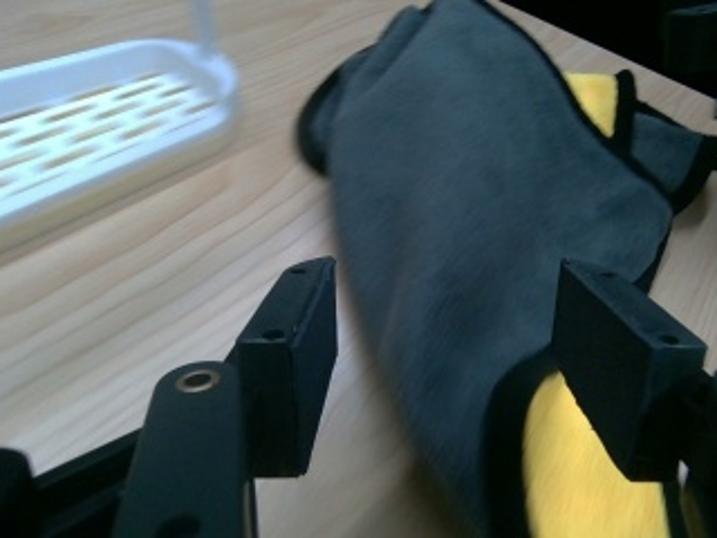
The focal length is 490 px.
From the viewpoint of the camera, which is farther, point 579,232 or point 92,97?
point 92,97

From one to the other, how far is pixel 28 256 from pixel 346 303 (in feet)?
0.37

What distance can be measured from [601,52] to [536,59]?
0.627 ft

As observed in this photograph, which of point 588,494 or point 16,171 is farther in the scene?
point 16,171

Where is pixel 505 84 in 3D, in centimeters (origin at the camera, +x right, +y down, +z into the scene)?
(6.8, -8.6, 22.0)

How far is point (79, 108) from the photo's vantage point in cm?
22.1

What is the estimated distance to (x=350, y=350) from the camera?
171 millimetres

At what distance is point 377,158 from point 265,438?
15.0 centimetres

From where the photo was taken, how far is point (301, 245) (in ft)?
0.66

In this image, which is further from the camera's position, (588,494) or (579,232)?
(579,232)

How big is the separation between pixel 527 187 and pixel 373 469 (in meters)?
0.13

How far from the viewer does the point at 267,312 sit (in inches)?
3.20

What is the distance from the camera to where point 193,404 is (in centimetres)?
6.5

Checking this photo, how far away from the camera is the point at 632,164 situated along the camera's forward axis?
0.23 m

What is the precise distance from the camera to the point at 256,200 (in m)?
0.21

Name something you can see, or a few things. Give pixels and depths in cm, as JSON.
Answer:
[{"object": "rack", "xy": [59, 144], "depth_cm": 20.3}, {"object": "grey cloth", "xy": [485, 225], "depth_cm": 18.1}]

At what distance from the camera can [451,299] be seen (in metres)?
0.16

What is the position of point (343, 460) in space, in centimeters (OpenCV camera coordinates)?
(-0.4, 5.7, 14.6)
